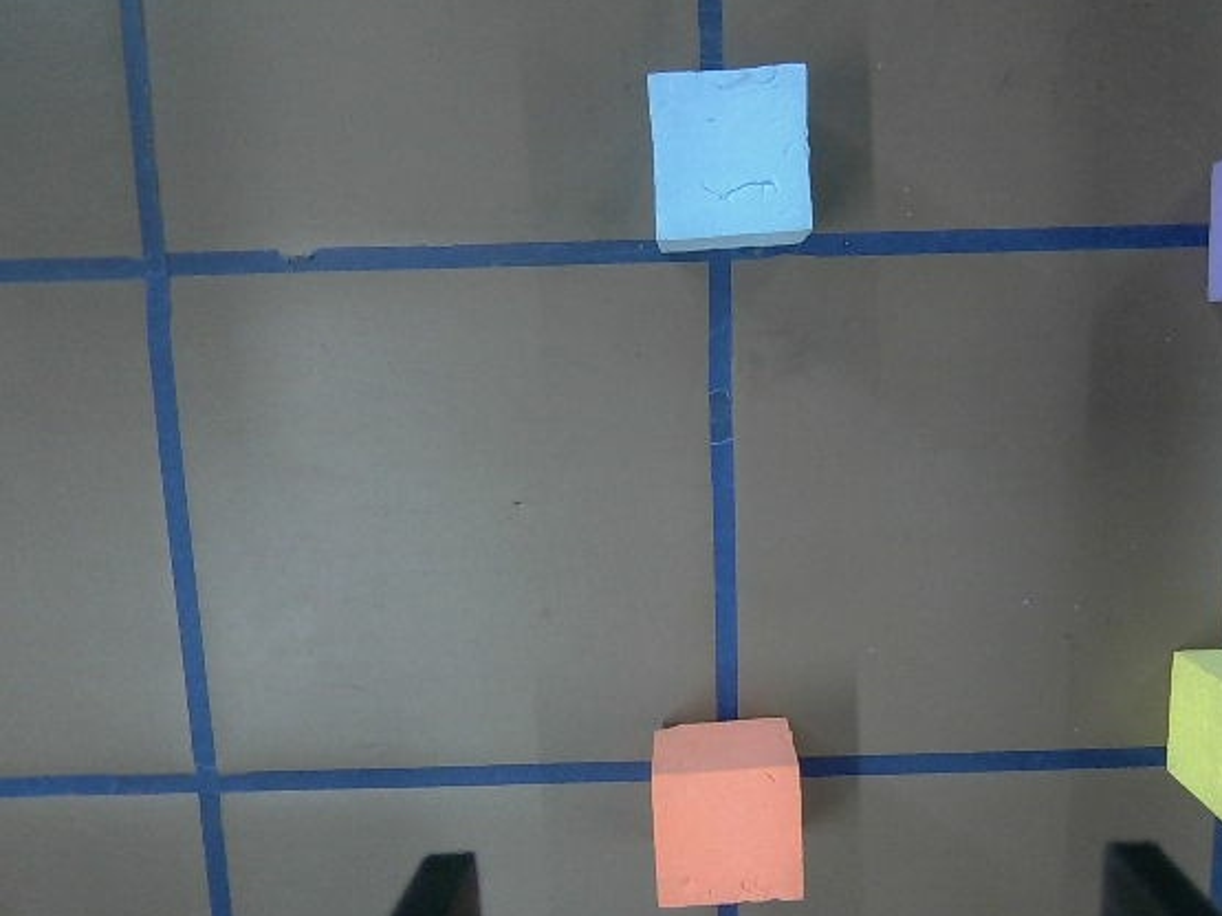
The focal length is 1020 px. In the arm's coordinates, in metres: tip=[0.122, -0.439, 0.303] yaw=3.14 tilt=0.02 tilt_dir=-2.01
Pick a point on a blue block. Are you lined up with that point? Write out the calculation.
Blue block: at (732, 126)
Where the gripper would land: (732, 566)
Offset right in the image: about 0.001 m
Offset up in the image: about 0.175 m
Image right, in the arm's axes = (cos(yaw), sin(yaw)) = (cos(3.14), sin(3.14)) = (-1.000, 0.002)
Image up, in the arm's axes = (-sin(yaw), cos(yaw)) = (-0.002, -1.000)
Move = offset right * image right + offset up * image up = 0.001 * (-1.000, 0.002) + 0.175 * (-0.002, -1.000) = (-0.001, -0.175) m
Goal = tip + move = (0.122, -0.439) + (-0.001, -0.175) = (0.121, -0.614) m
Distance to move = sqrt((-0.001)^2 + (-0.175)^2) = 0.175 m
Lined up (within 0.02 m)? 0.175 >= 0.02, so no
